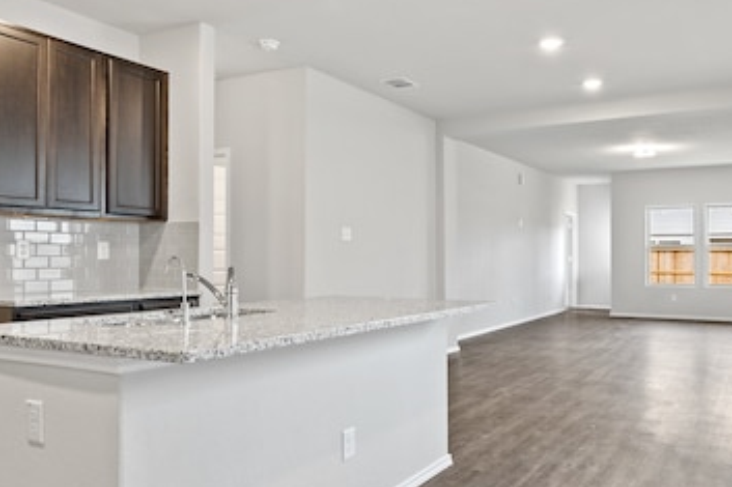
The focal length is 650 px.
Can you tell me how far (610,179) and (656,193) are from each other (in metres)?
0.99

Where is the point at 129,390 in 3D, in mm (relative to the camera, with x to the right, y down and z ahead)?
(-631, 406, 1859)

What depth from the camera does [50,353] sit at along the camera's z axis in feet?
6.52

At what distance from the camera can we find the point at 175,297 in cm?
452

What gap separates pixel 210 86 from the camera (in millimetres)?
4770

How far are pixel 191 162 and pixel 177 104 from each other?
43 cm

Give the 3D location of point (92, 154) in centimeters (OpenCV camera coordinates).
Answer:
(-168, -55, 439)

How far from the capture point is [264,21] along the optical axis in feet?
15.1

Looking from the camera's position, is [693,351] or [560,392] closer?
[560,392]

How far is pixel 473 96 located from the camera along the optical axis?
20.8 ft

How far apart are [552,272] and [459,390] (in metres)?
7.10

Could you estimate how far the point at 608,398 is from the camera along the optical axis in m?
4.83

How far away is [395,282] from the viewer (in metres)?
6.58

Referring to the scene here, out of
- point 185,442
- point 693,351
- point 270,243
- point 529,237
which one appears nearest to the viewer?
point 185,442

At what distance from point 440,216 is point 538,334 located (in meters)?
2.78

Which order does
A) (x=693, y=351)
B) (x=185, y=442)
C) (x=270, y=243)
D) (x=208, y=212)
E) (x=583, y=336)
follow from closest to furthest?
(x=185, y=442) → (x=208, y=212) → (x=270, y=243) → (x=693, y=351) → (x=583, y=336)

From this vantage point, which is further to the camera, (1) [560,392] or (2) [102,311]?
(1) [560,392]

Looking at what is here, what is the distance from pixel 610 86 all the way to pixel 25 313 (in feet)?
16.0

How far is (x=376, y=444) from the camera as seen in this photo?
9.42 feet

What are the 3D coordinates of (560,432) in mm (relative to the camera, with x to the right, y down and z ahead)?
(1265, 1222, 3980)

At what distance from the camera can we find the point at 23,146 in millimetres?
4086

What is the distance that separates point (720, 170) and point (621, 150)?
2.62m

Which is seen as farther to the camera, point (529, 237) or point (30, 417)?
point (529, 237)
